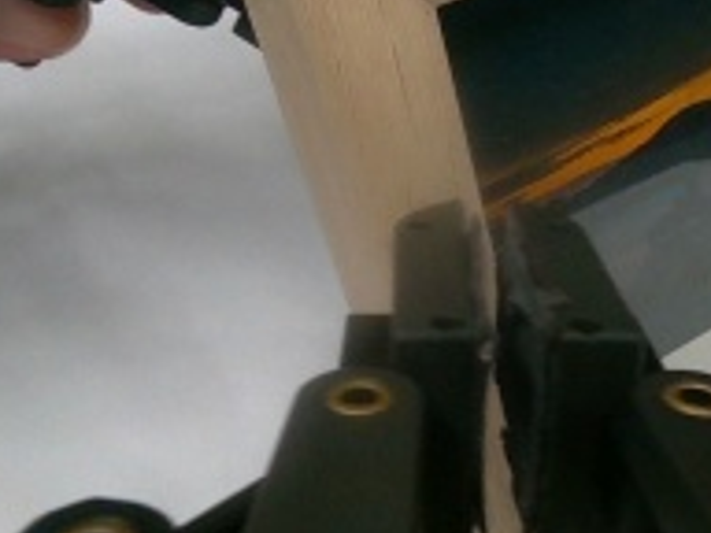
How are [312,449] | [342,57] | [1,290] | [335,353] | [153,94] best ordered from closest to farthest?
[312,449]
[342,57]
[335,353]
[1,290]
[153,94]

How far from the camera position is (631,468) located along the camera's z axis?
70 millimetres

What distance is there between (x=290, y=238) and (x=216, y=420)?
54 millimetres

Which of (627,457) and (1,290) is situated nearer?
(627,457)

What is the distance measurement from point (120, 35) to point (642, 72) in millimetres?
213

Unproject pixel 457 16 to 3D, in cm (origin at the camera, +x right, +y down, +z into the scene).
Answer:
(1.2, -3.0, 9.5)

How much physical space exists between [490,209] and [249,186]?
0.131 metres

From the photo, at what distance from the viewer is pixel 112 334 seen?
0.203 metres

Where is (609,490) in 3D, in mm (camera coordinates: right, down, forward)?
(25, 22, 78)

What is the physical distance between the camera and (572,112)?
115 mm

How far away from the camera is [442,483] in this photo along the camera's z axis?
3.09 inches

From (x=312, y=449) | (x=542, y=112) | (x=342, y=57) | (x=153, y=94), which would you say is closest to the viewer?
(x=312, y=449)

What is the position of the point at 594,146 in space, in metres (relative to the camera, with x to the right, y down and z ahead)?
(0.037, -0.019, 0.121)

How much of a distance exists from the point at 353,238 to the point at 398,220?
0.053 ft

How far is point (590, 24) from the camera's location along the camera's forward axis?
0.108 metres

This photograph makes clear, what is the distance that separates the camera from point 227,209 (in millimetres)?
226

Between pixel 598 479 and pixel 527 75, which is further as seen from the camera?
pixel 527 75

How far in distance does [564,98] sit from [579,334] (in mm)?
50

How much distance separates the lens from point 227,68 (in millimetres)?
267

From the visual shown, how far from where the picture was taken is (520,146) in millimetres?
110

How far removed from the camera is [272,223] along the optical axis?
22.2 cm

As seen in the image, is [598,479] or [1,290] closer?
[598,479]

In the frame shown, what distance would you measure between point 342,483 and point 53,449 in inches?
5.63
